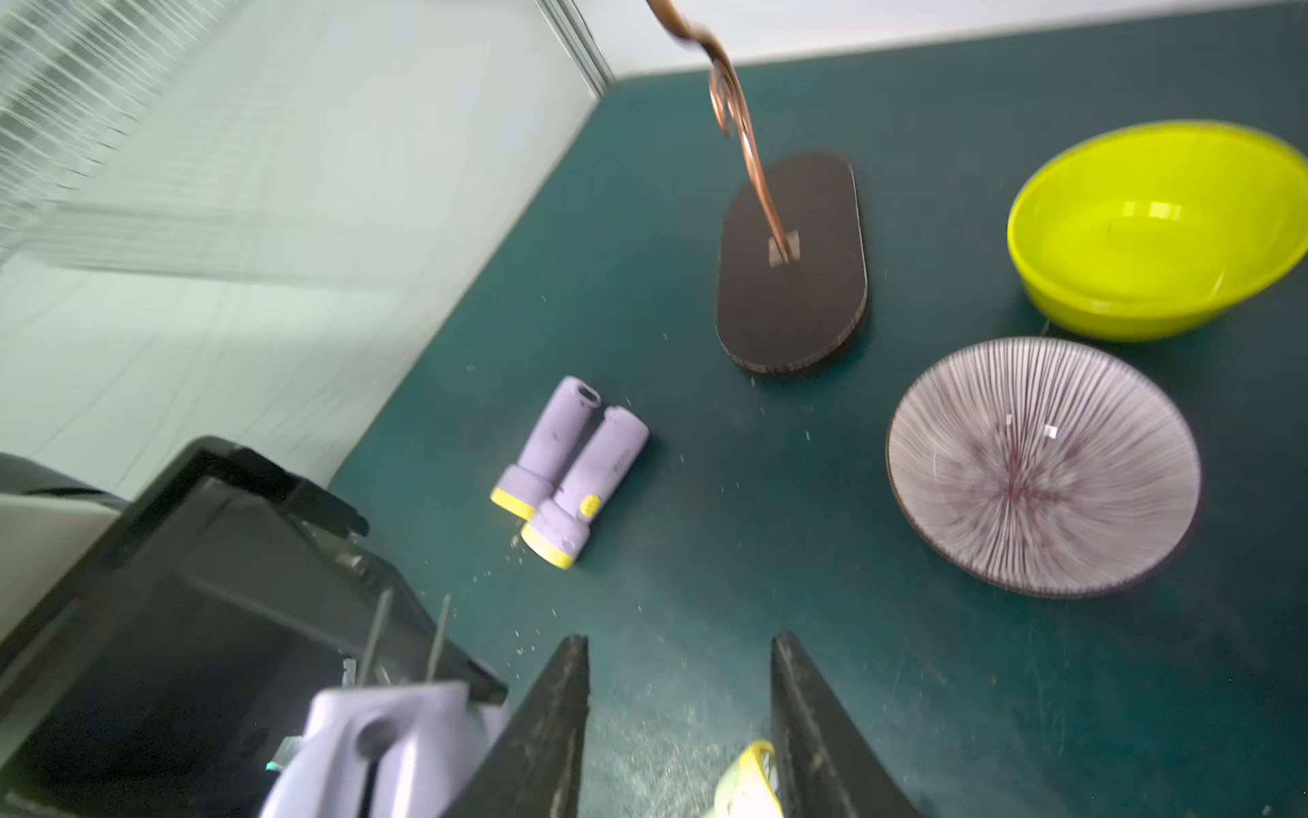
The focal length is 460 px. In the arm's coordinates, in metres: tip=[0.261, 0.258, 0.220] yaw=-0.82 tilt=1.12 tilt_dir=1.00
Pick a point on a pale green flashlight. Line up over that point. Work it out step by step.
Pale green flashlight: pixel (747, 781)
Going straight down, the gripper lands at: (850, 709)
Error right in the picture ≈ -0.046 m
Error up in the picture ≈ -0.029 m
Picture right, in the arm's axes = (cos(yaw), sin(yaw)) = (cos(-0.82), sin(-0.82)) = (0.682, -0.731)
Picture up, in the arm's axes = (-sin(yaw), cos(yaw)) = (0.731, 0.682)
Move = error right × picture right + error up × picture up = -0.046 × (0.682, -0.731) + (-0.029) × (0.731, 0.682) = (-0.053, 0.014) m
New position = tip + move = (0.261, 0.258) + (-0.053, 0.014) = (0.208, 0.272) m
Length of the move = √((-0.053)² + 0.014²) = 0.055 m
Lined up before moving (within 0.02 m)? 0.055 ≥ 0.02, so no
